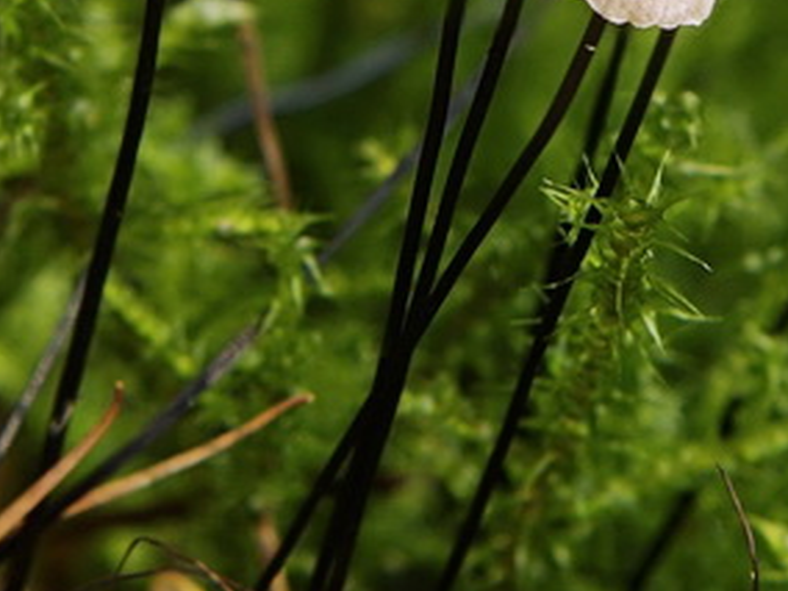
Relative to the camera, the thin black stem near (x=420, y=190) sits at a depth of 10 cm.
